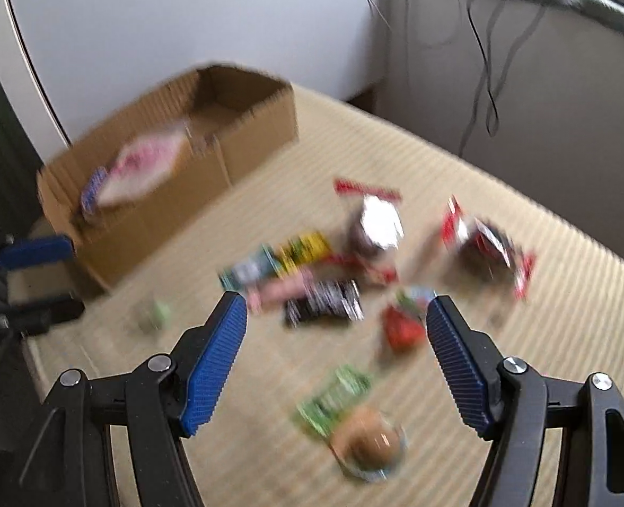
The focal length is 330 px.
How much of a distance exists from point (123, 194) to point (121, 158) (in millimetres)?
65

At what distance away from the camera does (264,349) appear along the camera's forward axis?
0.692 feet

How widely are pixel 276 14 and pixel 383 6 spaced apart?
0.860 feet

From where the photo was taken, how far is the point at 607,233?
0.433m

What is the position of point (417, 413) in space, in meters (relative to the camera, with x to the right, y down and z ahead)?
(0.062, 0.101, 0.177)

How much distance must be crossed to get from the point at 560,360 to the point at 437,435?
0.105m

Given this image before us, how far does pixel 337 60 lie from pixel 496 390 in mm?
604

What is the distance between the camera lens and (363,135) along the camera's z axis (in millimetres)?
328

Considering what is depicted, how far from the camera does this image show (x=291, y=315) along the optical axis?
22.1 centimetres

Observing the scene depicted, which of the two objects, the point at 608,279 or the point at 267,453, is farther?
the point at 608,279

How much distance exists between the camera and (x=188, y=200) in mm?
257

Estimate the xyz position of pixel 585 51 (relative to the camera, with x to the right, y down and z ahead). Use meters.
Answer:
(0.411, -0.291, 0.287)

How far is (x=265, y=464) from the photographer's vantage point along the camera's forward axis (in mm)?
166

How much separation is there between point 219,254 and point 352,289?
0.110 metres

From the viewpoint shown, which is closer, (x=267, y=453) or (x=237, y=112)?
(x=267, y=453)

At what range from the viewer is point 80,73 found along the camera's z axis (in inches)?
10.15

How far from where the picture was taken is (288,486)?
0.157 m

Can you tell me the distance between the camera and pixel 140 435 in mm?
53

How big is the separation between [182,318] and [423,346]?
171 millimetres

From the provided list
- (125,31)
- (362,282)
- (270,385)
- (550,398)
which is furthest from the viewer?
(125,31)

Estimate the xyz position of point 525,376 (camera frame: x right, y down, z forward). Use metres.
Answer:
(0.052, 0.033, 0.065)

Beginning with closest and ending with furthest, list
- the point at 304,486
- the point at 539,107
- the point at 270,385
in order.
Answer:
the point at 304,486, the point at 270,385, the point at 539,107

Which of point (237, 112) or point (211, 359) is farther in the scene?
point (237, 112)
